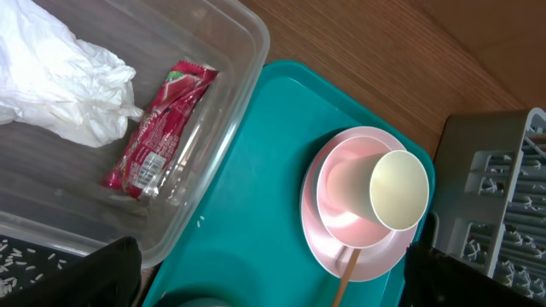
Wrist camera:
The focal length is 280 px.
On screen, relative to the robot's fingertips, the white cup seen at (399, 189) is higher.
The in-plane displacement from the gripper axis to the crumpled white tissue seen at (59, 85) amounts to 156 mm to the left and 29 mm up.
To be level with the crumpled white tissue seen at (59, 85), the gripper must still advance 130 mm.
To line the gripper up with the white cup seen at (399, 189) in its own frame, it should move 119 mm to the right and 73 mm down.
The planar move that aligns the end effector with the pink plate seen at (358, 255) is 99 mm to the right and 176 mm down.
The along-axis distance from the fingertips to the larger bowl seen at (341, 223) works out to 191 mm.
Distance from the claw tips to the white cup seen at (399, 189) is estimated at 204 mm.
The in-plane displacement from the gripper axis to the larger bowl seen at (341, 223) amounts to 81 mm to the right and 148 mm down.
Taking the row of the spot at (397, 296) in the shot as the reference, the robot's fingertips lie above it.
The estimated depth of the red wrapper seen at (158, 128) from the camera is 242 mm.
